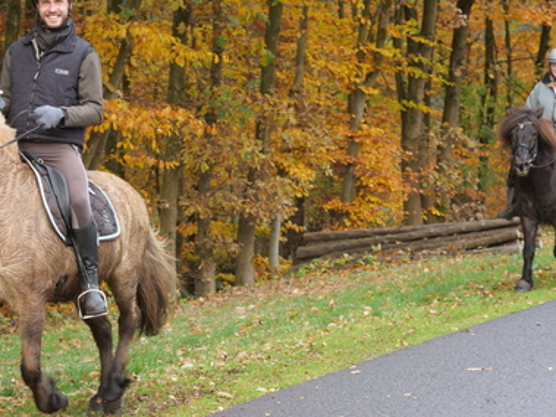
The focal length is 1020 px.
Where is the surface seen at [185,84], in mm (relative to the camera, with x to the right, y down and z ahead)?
(-1951, -2619, 21480)

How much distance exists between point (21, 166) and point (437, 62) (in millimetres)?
23785

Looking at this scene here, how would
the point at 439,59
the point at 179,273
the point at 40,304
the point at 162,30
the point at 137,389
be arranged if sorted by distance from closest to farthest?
the point at 40,304 → the point at 137,389 → the point at 162,30 → the point at 179,273 → the point at 439,59

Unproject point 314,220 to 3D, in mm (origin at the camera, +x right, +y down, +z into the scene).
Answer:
(1128, 380, 31265)

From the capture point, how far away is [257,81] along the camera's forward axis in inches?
935

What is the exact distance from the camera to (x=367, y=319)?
12237 millimetres

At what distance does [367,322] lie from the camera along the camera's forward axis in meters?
12.0

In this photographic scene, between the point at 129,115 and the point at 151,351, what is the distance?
19.0 feet

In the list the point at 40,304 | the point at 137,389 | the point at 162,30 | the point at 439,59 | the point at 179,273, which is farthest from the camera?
the point at 439,59

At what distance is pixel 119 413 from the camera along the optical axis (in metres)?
7.93

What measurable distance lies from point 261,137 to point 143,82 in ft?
12.8

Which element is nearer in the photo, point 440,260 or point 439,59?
point 440,260

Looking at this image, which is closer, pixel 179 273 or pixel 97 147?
pixel 97 147

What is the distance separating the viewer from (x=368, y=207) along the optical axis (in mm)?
26997

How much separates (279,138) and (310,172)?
42.7 inches

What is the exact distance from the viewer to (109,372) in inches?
316

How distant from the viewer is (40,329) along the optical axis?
7254mm

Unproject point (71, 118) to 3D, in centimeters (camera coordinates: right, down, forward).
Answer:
(-148, -65, 732)

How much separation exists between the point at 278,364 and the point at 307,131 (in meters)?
13.8

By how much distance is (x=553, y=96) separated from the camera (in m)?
13.3

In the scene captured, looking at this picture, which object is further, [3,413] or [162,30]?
[162,30]

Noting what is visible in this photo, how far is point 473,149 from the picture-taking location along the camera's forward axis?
28806mm

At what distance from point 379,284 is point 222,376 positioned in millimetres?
7882
